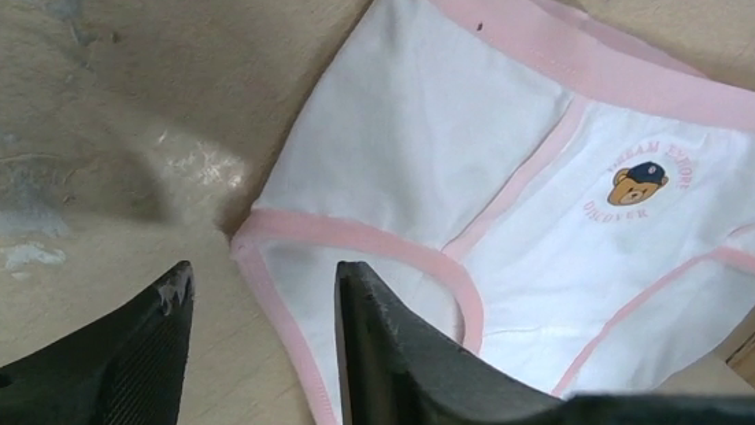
**Question:** Would turning the camera to the right make the pink waistband seen at x=587, y=55 drift toward the edge of the frame?
**Answer:** no

**Question:** If a tag for the gripper must sit beside it facing away from the pink waistband seen at x=587, y=55, should it go on the gripper's left or right side?
**Answer:** left

**Question:** Viewed upside down, would the pink waistband seen at x=587, y=55 look higher in the photo than the underwear seen at x=583, y=196?
**Answer:** no

**Question:** To spot the underwear seen at x=583, y=196 near the beginning of an edge-to-edge sweep of the photo, should the sweep begin at the right or left edge?
**Answer:** right

